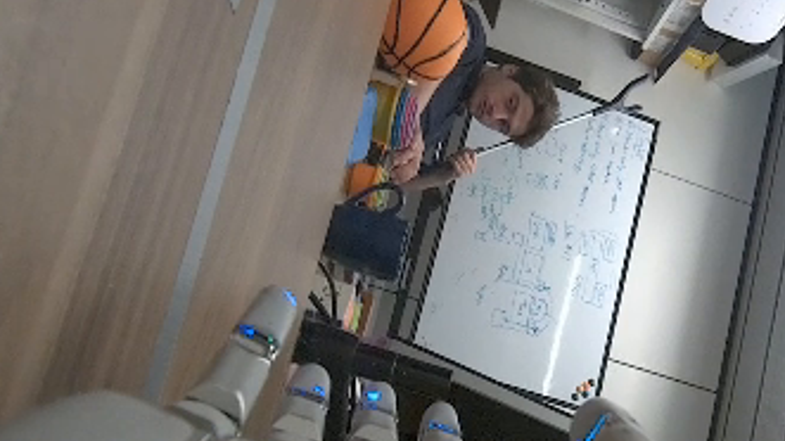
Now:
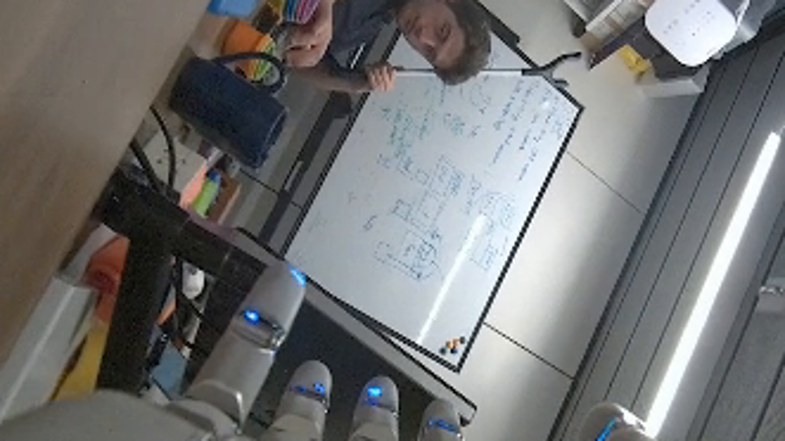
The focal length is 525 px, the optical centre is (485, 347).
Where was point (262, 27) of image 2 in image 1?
[373, 161]
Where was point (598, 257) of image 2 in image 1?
[711, 260]
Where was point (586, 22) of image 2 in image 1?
[642, 42]
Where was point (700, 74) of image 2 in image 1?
[775, 46]
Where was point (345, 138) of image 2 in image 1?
[442, 226]
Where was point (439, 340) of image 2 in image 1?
[569, 386]
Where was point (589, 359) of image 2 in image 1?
[728, 367]
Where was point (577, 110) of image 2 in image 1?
[653, 126]
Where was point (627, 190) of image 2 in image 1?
[725, 185]
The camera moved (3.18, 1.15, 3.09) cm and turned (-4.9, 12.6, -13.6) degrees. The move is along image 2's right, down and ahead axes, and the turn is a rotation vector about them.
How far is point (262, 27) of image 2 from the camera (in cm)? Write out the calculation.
Same point in image 1: (373, 161)
Lens distortion: small, but non-square pixels can throw off triangulation
Estimated depth ≈ 68.0 cm
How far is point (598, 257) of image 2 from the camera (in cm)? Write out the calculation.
Same point in image 1: (711, 260)
Lens distortion: small
With the camera's turn undone = (711, 260) rotated by (4.9, -12.6, 13.6) degrees = (605, 261)
Parallax in x = 605 − 598 = 7 px, too small to triangulate
Estimated depth ≈ 258.4 cm
